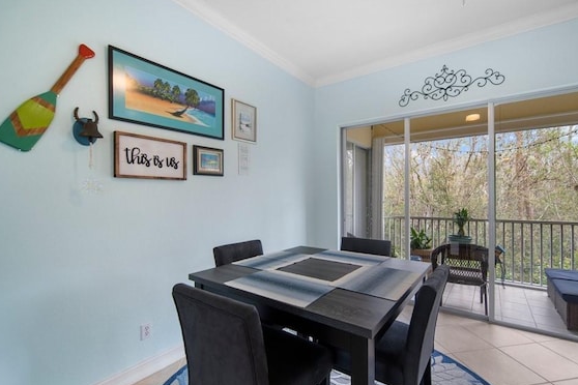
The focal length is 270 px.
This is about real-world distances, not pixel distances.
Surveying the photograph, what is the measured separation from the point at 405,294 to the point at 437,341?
154 centimetres

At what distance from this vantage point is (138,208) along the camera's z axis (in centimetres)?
190

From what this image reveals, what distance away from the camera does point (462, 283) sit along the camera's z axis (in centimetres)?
276

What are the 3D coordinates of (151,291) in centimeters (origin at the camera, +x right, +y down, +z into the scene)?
(-98, 72, 197)

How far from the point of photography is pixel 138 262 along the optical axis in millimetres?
1901

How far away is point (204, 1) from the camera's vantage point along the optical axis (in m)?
2.22

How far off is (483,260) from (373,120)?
1947 millimetres

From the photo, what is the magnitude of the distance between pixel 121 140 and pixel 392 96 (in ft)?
8.94

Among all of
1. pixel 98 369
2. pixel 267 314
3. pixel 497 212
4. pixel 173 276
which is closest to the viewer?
pixel 267 314

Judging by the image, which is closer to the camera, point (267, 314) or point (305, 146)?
point (267, 314)

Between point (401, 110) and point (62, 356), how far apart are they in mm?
3489

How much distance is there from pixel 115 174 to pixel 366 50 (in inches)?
105

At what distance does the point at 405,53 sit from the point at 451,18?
60 centimetres

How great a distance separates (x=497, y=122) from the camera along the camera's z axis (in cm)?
254

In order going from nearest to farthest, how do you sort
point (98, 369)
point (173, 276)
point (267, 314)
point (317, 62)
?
1. point (267, 314)
2. point (98, 369)
3. point (173, 276)
4. point (317, 62)

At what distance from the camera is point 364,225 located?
3.51 m

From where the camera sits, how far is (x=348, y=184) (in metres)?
3.64

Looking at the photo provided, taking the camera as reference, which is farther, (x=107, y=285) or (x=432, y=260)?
(x=432, y=260)

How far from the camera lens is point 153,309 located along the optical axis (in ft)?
6.51

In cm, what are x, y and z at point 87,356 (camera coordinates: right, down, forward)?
(-121, 99, 166)

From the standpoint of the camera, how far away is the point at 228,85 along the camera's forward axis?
2.56 m

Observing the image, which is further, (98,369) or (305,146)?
(305,146)

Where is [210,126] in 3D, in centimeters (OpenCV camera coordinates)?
(-67, -57, 237)
